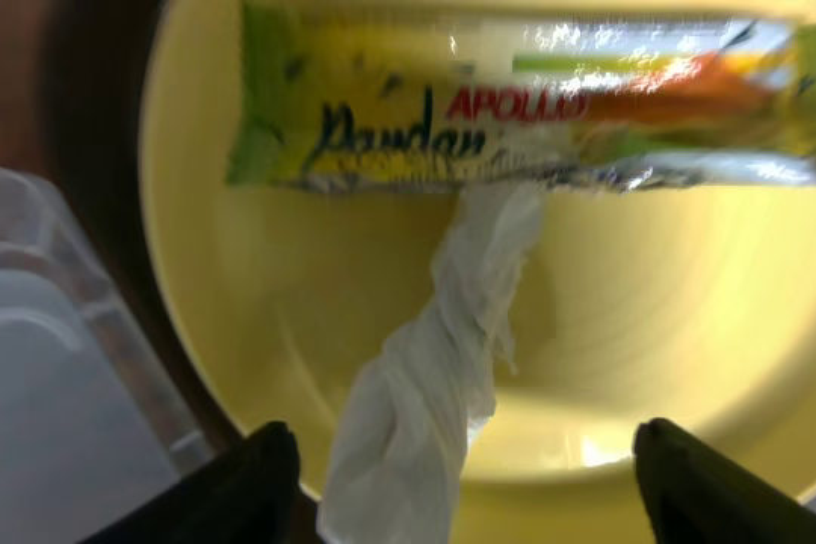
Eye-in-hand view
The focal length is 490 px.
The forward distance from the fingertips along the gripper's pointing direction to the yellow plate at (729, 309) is 3.9 centimetres.
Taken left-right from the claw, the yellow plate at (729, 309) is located 7.0 centimetres to the right.
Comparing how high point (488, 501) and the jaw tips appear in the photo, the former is lower.
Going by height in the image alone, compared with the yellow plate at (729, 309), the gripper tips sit lower.
